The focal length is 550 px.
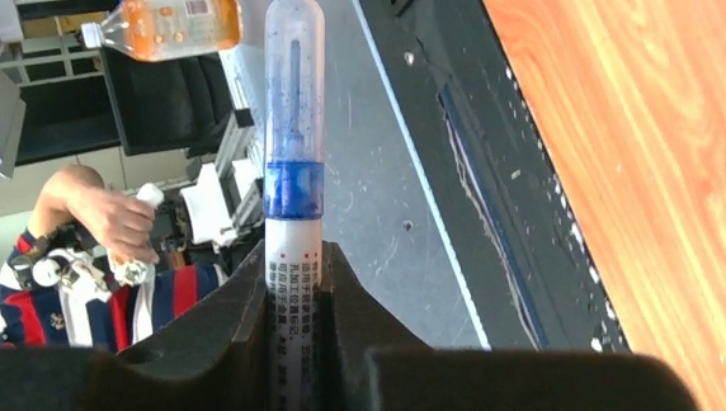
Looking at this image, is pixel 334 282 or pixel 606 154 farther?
pixel 606 154

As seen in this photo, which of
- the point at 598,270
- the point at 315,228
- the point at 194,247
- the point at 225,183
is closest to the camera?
the point at 315,228

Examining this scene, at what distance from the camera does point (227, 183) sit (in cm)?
100.0

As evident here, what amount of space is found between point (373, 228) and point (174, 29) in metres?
0.386

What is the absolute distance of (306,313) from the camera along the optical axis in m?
0.104

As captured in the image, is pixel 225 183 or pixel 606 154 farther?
pixel 225 183

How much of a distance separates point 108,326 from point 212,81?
1691 mm

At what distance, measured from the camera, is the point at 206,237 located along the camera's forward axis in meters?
1.023

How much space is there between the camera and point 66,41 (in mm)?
4690

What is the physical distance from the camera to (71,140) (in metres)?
3.830

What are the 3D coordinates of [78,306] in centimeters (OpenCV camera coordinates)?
(-53.5, 19.0, 99.4)

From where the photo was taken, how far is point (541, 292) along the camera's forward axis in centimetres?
34.1

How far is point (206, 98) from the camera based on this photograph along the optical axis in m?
2.444

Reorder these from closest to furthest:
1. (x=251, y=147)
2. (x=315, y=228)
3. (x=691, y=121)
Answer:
(x=315, y=228) < (x=691, y=121) < (x=251, y=147)

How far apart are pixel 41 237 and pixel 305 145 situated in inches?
44.08

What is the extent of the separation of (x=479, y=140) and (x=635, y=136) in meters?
0.111

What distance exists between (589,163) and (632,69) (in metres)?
0.053

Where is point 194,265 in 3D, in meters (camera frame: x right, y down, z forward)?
(-0.343, 0.122, 1.096)

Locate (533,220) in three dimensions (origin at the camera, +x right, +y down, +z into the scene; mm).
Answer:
(100, 8, 330)

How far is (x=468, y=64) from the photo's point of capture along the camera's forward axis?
0.343 m

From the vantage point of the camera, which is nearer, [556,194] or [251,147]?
[556,194]

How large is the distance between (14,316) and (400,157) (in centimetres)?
90.6

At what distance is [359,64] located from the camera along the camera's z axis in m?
0.463
